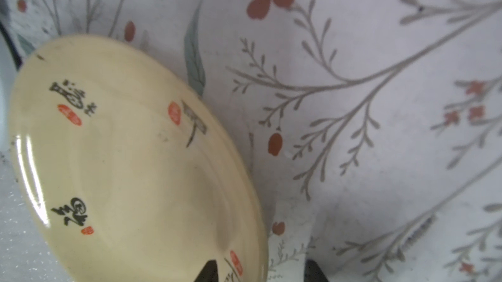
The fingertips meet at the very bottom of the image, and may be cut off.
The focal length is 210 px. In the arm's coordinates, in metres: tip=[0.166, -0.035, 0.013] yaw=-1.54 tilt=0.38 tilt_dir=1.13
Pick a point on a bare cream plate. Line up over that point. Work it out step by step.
Bare cream plate: at (129, 167)
Where the gripper would land: (262, 274)
Gap right in the image: about -0.077 m
Gap up in the image: about 0.036 m
Image right, in the arm's axes = (cos(yaw), sin(yaw)) = (cos(-1.54), sin(-1.54)) = (0.031, -1.000)
Image up, in the arm's axes = (-sin(yaw), cos(yaw)) = (1.000, 0.031)
Move = gap right * image right + gap up * image up = -0.077 * (0.031, -1.000) + 0.036 * (1.000, 0.031) = (0.034, 0.078) m
Goal = tip + move = (0.166, -0.035) + (0.034, 0.078) = (0.200, 0.043) m
Length of the move = sqrt(0.034^2 + 0.078^2) = 0.085 m
Lined up already (within 0.02 m)? 0.085 >= 0.02, so no
